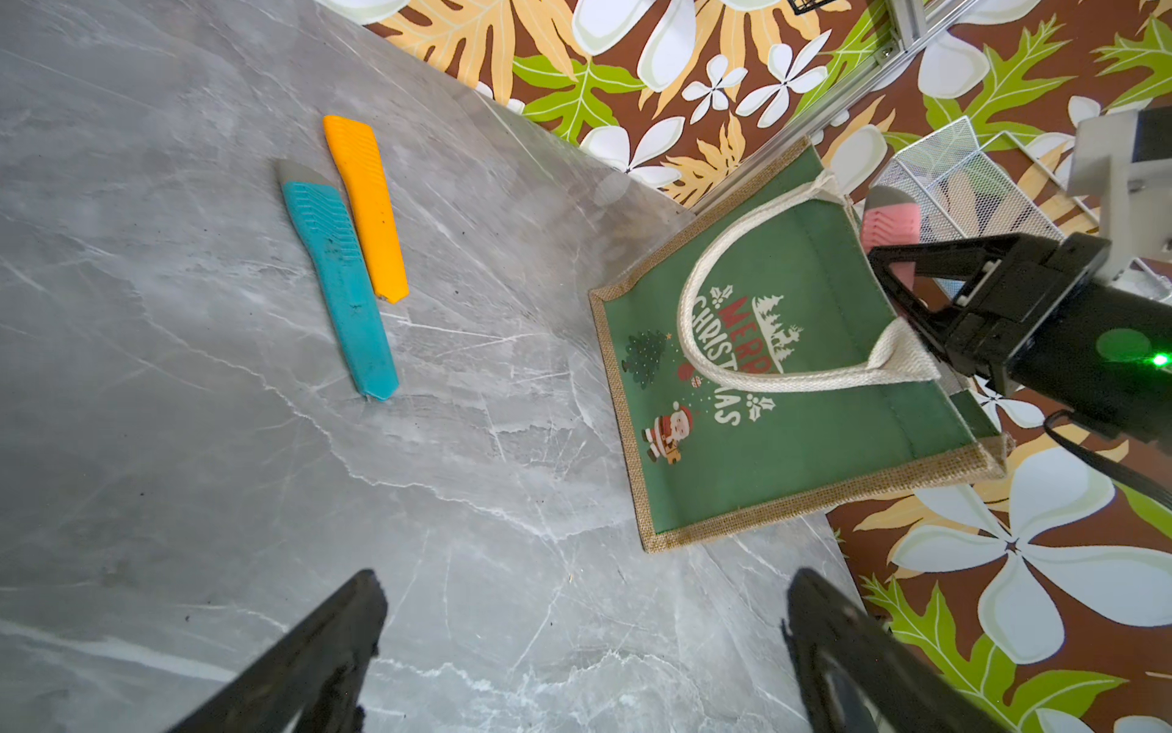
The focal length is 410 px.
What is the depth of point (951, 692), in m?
0.061
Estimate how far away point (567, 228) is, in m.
0.482
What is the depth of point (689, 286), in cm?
31.5
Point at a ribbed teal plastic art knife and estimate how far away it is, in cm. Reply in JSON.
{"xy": [319, 215], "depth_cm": 26.2}
